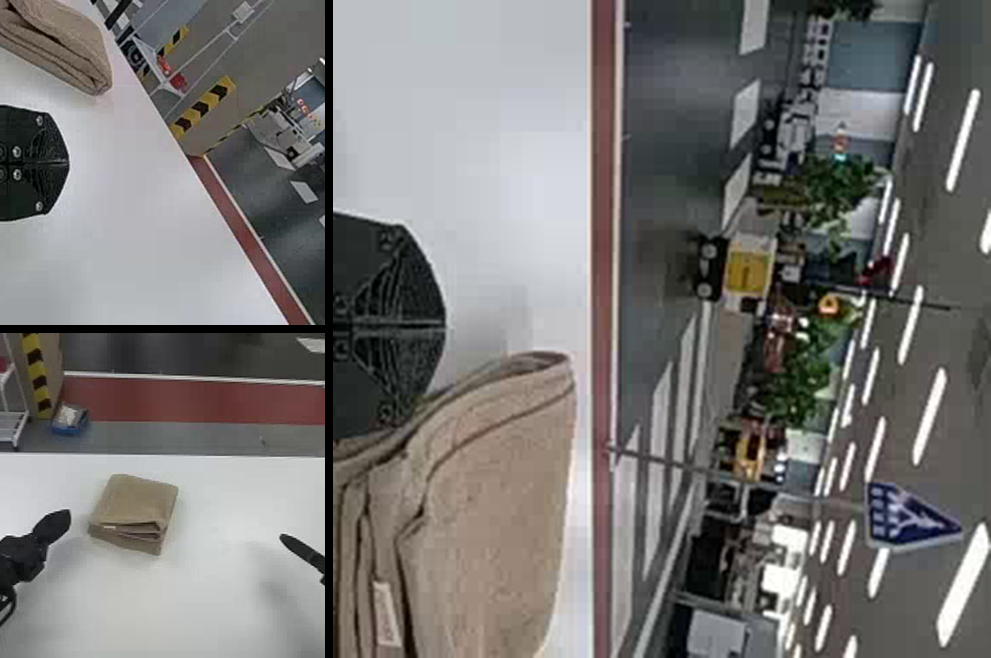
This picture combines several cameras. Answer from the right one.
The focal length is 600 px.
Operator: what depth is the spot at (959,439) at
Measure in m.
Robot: 5.6m
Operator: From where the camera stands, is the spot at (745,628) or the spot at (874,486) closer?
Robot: the spot at (874,486)
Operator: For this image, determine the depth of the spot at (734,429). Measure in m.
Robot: 8.9m
